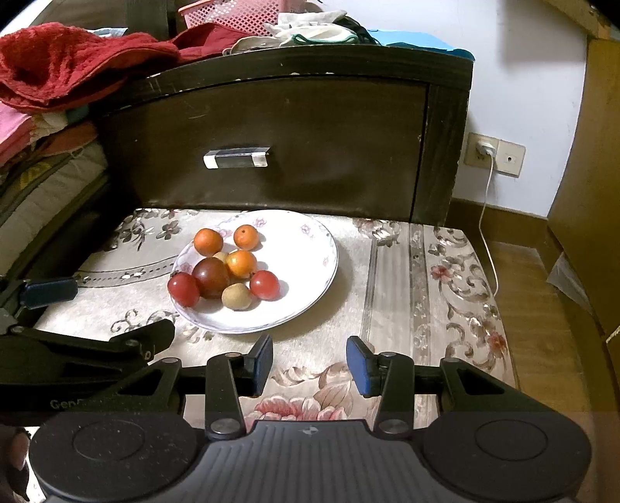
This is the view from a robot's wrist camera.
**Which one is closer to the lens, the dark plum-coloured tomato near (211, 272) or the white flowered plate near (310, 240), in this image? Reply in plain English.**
Between the dark plum-coloured tomato near (211, 272) and the white flowered plate near (310, 240), the one more in the foreground is the dark plum-coloured tomato.

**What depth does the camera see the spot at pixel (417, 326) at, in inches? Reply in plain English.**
The spot at pixel (417, 326) sits 9.9 inches from the camera.

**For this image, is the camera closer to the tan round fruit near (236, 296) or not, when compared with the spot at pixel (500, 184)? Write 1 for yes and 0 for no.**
1

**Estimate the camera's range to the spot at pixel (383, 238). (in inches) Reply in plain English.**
Looking through the camera, the spot at pixel (383, 238) is about 13.4 inches away.

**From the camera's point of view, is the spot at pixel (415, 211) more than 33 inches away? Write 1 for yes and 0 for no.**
0

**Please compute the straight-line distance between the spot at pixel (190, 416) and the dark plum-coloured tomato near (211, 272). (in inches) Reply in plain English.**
A straight line from the spot at pixel (190, 416) to the dark plum-coloured tomato near (211, 272) would be 5.3 inches long.

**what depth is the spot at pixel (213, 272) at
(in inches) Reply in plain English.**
The distance between the camera and the spot at pixel (213, 272) comes out to 10.5 inches.

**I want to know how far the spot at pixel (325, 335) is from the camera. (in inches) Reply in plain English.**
The distance from the camera to the spot at pixel (325, 335) is 10.0 inches.

